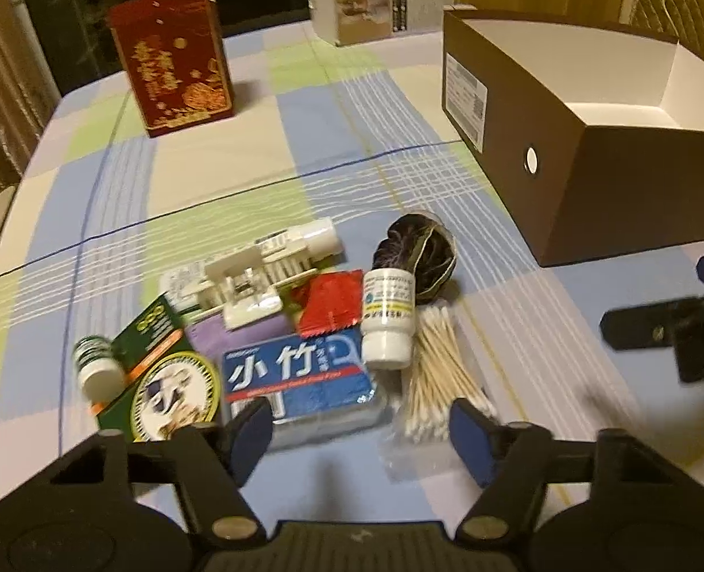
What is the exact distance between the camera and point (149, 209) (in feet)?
1.237

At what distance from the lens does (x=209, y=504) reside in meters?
0.065

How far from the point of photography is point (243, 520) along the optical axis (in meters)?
0.061

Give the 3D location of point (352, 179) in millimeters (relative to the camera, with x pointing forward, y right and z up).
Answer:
(378, 0, 96)

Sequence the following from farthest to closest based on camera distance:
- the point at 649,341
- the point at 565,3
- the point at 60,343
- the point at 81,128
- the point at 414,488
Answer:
the point at 565,3
the point at 81,128
the point at 60,343
the point at 414,488
the point at 649,341

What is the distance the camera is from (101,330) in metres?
0.292

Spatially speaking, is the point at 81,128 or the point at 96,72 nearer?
the point at 81,128

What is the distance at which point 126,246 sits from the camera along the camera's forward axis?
349 mm

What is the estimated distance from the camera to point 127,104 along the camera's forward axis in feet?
1.753

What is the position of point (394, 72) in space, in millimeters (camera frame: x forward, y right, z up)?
(514, 54, 281)

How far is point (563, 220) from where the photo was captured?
0.853ft

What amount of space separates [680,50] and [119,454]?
671mm

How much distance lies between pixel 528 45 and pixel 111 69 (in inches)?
82.94

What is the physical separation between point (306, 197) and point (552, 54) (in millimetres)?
331

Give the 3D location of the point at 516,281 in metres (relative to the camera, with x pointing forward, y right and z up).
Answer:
(0.292, 0.118, 0.004)

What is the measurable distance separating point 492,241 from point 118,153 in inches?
17.08

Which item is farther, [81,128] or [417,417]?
[81,128]

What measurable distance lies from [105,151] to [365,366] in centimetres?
44.6

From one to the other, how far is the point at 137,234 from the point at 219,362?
0.626 feet

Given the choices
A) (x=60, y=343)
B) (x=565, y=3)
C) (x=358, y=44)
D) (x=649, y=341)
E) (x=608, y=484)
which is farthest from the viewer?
(x=565, y=3)

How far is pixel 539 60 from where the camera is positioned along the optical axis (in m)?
0.408

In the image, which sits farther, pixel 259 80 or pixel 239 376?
pixel 259 80

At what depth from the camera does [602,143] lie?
0.697 feet
